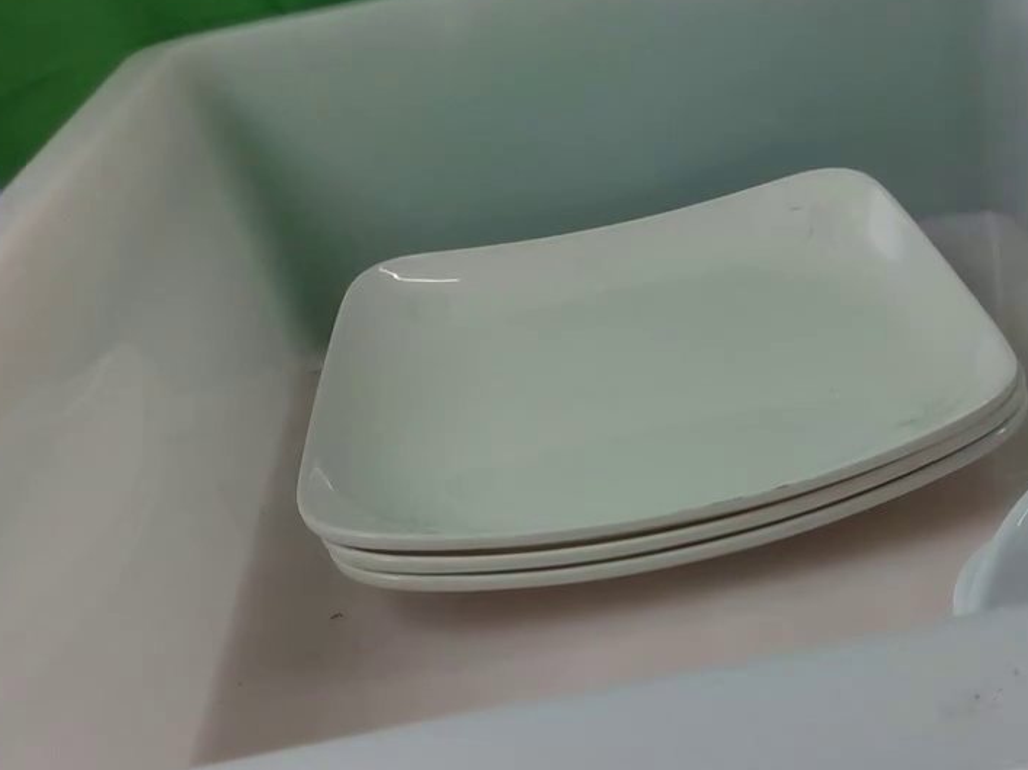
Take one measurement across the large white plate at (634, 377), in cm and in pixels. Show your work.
Actual span ≈ 23.2 cm
Opposite edges: (307, 441), (974, 300)
Span in pixels = √((974 - 307)² + (441 - 300)²) = 682 px
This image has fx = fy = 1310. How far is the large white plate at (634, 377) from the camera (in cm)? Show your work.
Depth = focal length × actual span / span in pixels = 1310 × 23.2 / 682 = 44.6 cm
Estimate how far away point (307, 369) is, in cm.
58.8
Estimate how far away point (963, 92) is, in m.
0.575
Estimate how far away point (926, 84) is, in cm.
57.2
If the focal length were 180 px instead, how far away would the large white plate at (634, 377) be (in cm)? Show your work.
Depth = focal length × actual span / span in pixels = 180 × 23.2 / 682 = 6.1 cm
